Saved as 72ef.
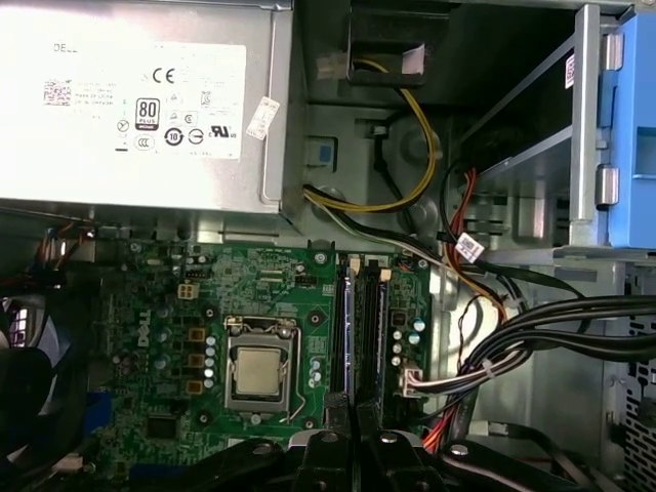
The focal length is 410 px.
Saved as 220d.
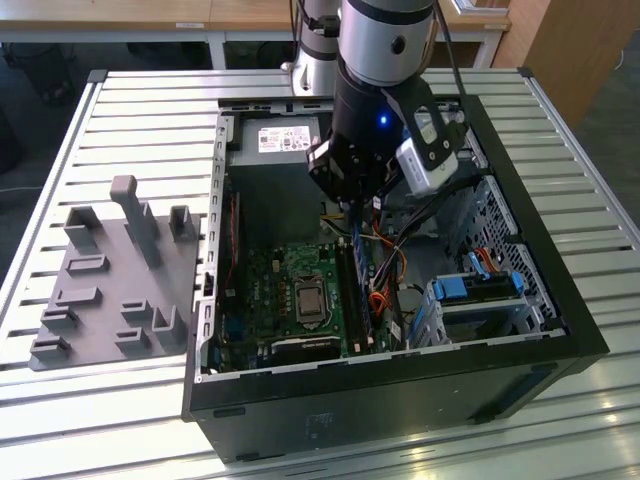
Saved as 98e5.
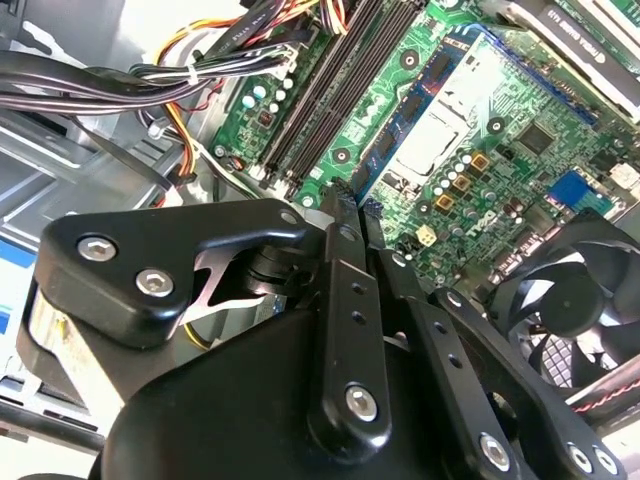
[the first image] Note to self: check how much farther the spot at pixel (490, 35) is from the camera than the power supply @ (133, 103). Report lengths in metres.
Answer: About 0.023 m
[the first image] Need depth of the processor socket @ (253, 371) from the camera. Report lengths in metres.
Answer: About 0.281 m
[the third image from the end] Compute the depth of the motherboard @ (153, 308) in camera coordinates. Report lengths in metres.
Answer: About 0.287 m
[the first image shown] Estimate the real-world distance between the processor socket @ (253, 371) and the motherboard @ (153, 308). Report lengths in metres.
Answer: About 0.085 m
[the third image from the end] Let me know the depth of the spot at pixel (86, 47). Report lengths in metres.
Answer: About 0.149 m
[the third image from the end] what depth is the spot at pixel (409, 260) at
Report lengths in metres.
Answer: About 0.288 m
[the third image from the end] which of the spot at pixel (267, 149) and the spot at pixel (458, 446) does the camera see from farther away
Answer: The spot at pixel (267, 149)
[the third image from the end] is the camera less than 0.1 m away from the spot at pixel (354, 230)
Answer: No
